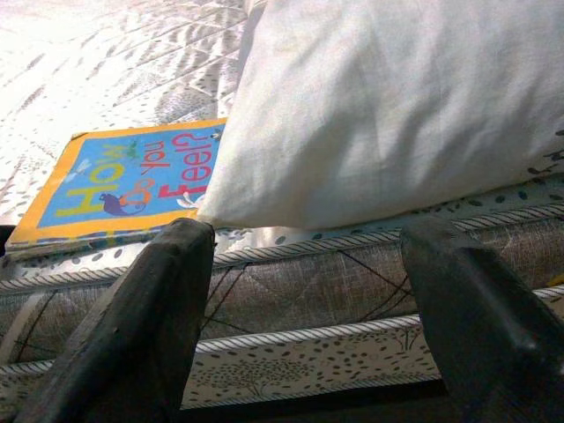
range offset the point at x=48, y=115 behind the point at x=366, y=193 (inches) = 10.4
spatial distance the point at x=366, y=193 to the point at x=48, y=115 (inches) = 18.3
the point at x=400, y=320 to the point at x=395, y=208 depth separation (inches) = 1.7
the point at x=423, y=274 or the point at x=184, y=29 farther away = point at x=184, y=29
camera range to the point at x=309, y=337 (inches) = 10.9
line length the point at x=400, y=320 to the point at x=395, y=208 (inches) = 3.8
